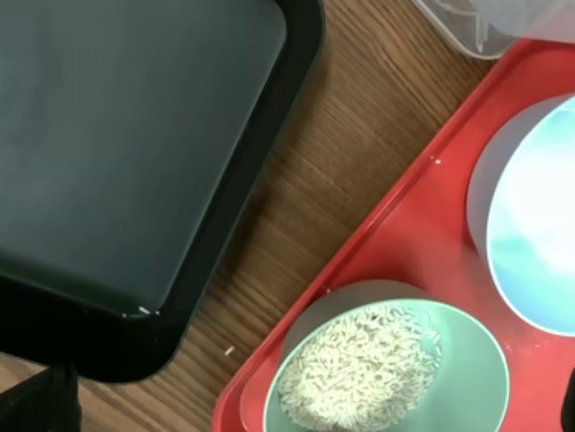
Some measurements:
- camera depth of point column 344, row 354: 0.254 m
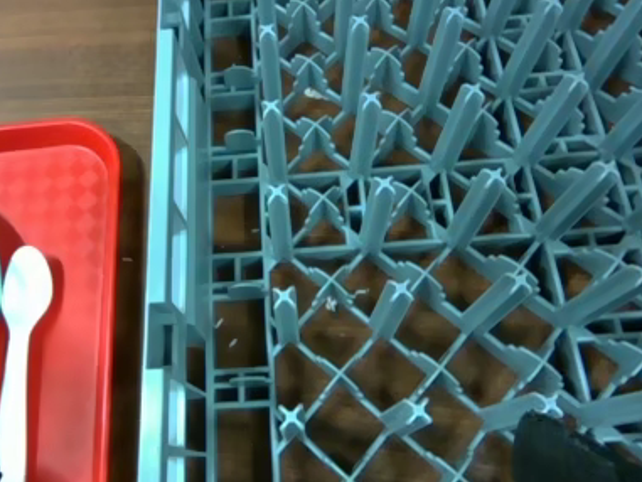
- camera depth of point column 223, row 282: 0.328 m
